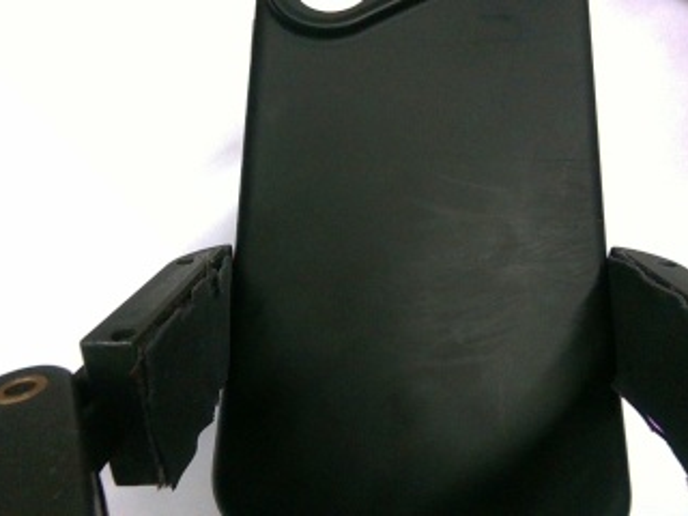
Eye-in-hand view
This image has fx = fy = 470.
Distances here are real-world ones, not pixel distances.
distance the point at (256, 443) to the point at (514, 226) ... 6.4 cm.
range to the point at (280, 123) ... 9.5 cm.
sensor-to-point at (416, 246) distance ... 8.9 cm.
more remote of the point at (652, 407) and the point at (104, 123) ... The point at (104, 123).
